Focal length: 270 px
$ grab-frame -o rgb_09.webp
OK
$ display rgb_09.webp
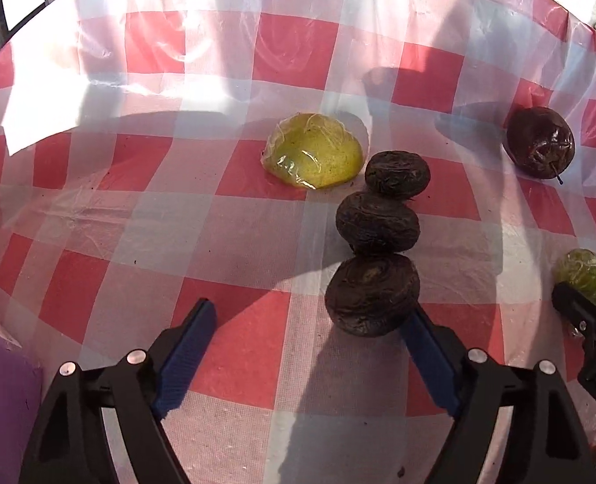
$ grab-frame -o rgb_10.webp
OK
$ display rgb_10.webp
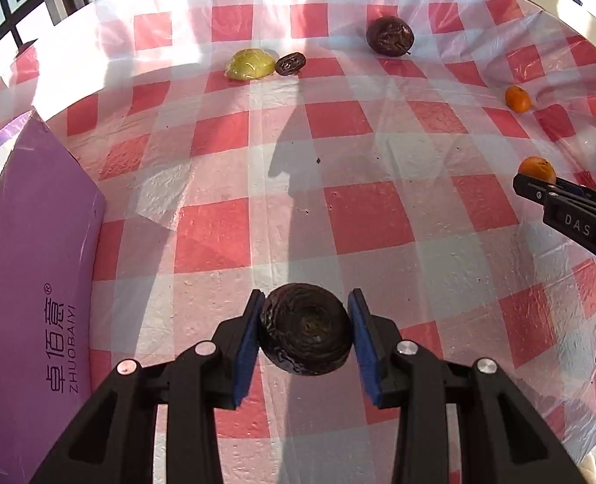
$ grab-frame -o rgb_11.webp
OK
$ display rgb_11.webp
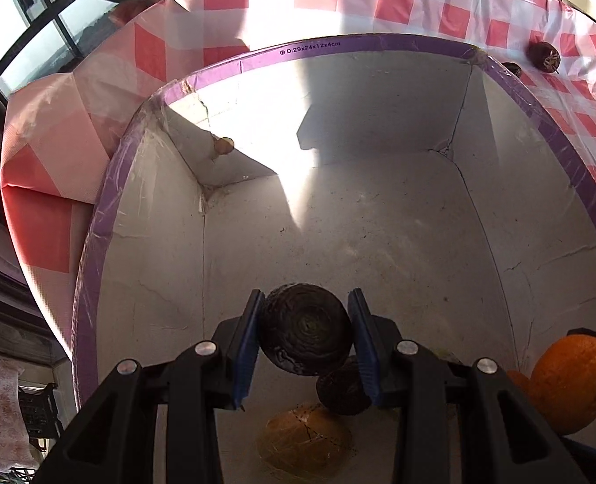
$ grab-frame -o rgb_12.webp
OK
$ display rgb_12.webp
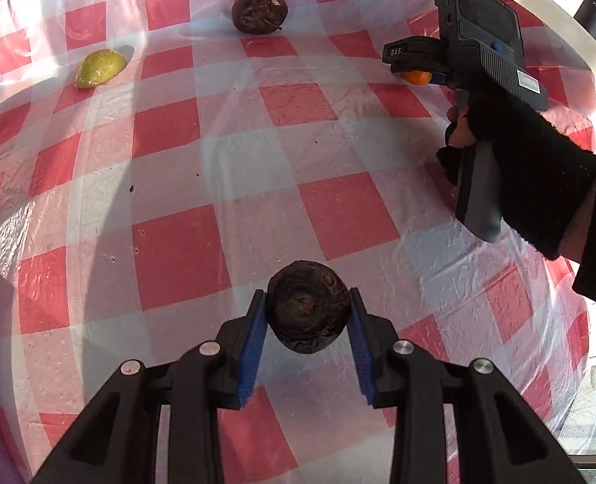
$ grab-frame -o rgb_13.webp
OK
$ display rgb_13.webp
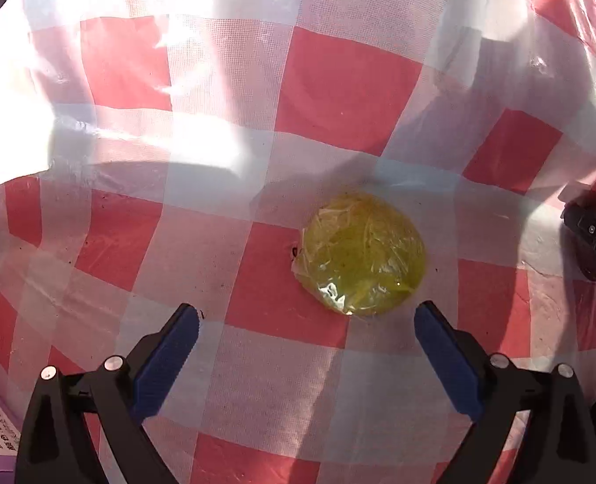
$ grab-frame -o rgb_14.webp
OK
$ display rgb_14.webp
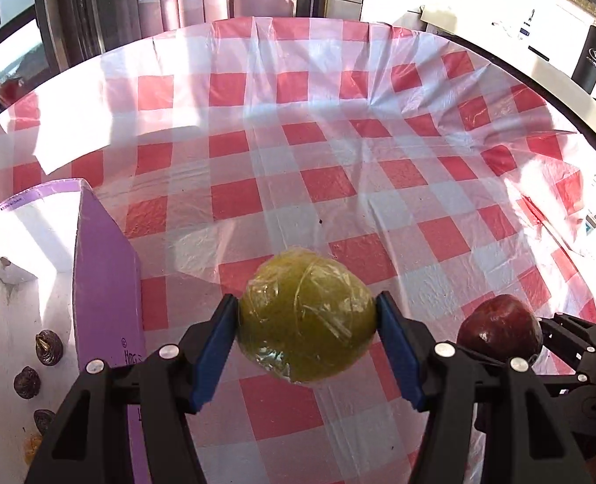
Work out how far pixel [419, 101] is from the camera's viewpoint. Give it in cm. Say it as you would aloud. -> Forty-two centimetres
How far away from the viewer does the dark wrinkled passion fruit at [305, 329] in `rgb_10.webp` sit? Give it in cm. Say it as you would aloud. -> Ten centimetres
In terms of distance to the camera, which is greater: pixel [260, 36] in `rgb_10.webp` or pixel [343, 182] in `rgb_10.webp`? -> Pixel [260, 36] in `rgb_10.webp`
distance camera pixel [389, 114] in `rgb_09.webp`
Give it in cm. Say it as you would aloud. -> Nineteen centimetres
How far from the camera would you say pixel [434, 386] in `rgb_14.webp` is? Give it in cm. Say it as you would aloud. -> Six centimetres
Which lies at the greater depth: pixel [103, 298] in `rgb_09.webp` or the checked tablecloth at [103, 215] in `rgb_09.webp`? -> The checked tablecloth at [103, 215] in `rgb_09.webp`
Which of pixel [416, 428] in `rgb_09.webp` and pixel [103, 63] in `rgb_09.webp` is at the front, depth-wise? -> Pixel [416, 428] in `rgb_09.webp`
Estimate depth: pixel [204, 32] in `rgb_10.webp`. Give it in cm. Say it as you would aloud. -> Twenty-seven centimetres
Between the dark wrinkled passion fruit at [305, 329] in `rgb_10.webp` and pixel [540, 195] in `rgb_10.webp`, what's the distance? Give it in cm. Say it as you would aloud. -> Nineteen centimetres
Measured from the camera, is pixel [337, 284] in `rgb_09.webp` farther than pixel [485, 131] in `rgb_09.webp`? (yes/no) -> No
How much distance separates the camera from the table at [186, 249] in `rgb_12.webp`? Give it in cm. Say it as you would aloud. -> Fifteen centimetres
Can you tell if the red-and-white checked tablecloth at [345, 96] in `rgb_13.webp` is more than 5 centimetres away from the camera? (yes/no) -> Yes
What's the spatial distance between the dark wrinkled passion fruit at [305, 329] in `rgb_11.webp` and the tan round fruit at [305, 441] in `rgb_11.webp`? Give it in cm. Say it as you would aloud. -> Nine centimetres
